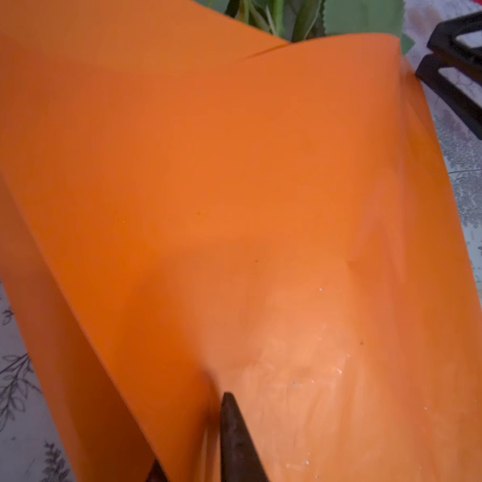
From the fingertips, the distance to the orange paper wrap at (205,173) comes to 8 cm.
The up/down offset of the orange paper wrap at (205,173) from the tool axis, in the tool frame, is 7 cm up.
